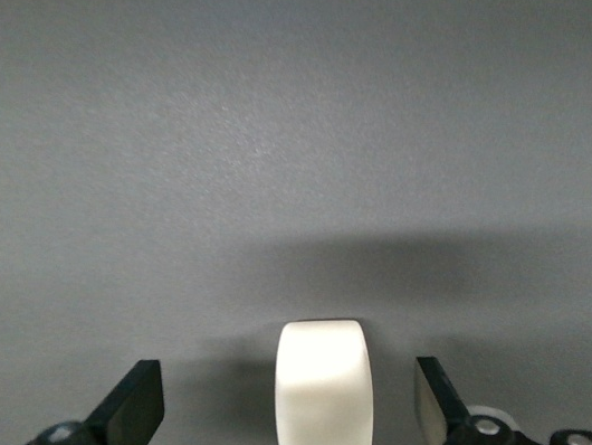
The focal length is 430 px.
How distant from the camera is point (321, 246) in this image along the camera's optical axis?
0.631 ft

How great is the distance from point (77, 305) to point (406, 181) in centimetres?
15.9

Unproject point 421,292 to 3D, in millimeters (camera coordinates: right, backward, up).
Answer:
(56, -190, -31)

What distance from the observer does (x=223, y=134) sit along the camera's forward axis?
0.193 metres

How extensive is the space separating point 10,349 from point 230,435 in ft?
0.361

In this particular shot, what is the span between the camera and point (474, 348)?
0.189m

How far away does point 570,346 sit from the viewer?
186mm

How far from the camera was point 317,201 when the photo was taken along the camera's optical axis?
0.191 metres

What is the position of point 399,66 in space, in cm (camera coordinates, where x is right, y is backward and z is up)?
(4.5, -18.6, 6.8)

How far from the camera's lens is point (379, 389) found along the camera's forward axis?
19.4cm

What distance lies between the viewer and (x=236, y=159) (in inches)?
7.62

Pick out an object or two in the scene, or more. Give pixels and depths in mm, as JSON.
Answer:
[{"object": "bun", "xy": [325, 415], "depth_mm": 153}]

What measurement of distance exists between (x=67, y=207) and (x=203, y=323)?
0.081 meters

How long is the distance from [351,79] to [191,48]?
0.235 ft

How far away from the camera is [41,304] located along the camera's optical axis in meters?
0.204
